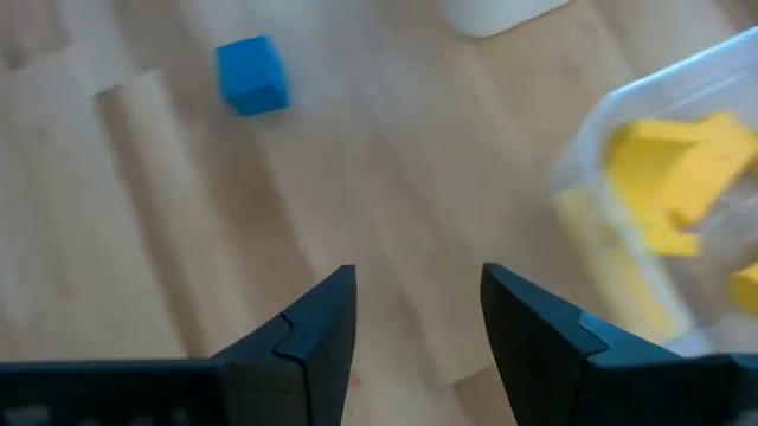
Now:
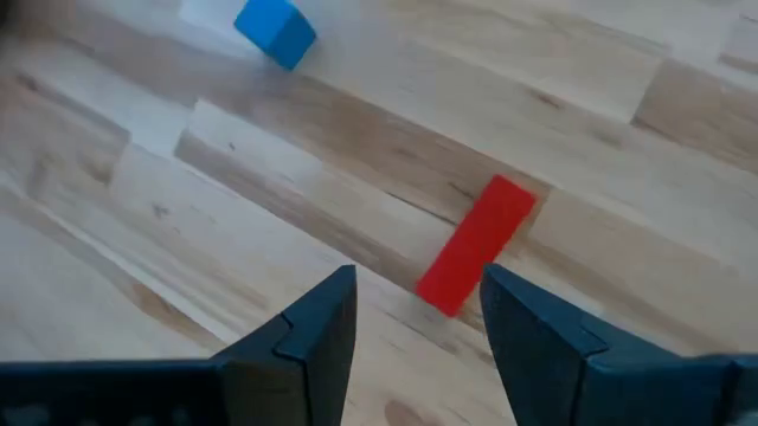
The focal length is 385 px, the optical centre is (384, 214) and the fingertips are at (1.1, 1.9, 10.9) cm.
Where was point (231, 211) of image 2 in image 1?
[104, 189]
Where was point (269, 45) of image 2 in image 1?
[231, 94]
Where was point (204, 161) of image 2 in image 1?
[117, 129]
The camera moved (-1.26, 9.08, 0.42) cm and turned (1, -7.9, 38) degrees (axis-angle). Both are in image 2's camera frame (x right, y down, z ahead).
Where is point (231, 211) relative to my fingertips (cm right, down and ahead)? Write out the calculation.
Same point in image 1: (104, 189)
Lens distortion: small
Corrected for the turn = (104, 189) rotated by (-1, 7.9, -38) degrees = (216, 345)
Shift in y = 345 - 211 = 134 px
Pixels from centre = 345 - 214 = 131 px
Depth = (focal length * move down - pixels from centre * move ahead) / shift = (385 * 9.08 - 131 * 0.42) / 134 = (3495.8 - 55.02) / 134 = 3440.78 / 134 = 25.7 cm
Right of the camera = (x - centre x) * depth / focal length = (231 - 384) * 25.7 / 385 = -10.2 cm
Down from the camera = (y - centre y) * depth / focal length = (211 - 214) * 25.7 / 385 = -0.2 cm
Offset = (right, down, depth) - fingertips = (-10.2, -0.2, 25.7) - (1.1, 1.9, 10.9) = (-11.3, -2.1, 14.8) cm
Between the fingers? no
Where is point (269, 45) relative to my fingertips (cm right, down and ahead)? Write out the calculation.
Same point in image 1: (231, 94)
Lens distortion: small
Corrected for the turn = (231, 94) rotated by (-1, 7.9, -38) degrees = (250, 203)
Shift in y = 203 - 45 = 158 px
Pixels from centre = 203 - 214 = -11 px
Depth = (focal length * move down - pixels from centre * move ahead) / shift = (385 * 9.08 - (-11) * 0.42) / 158 = (3495.8 - (-4.62)) / 158 = 3500.42 / 158 = 22.2 cm
Right of the camera = (x - centre x) * depth / focal length = (269 - 384) * 22.2 / 385 = -6.6 cm
Down from the camera = (y - centre y) * depth / focal length = (45 - 214) * 22.2 / 385 = -9.7 cm
Offset = (right, down, depth) - fingertips = (-6.6, -9.7, 22.2) - (1.1, 1.9, 10.9) = (-7.7, -11.6, 11.3) cm
Between the fingers? no
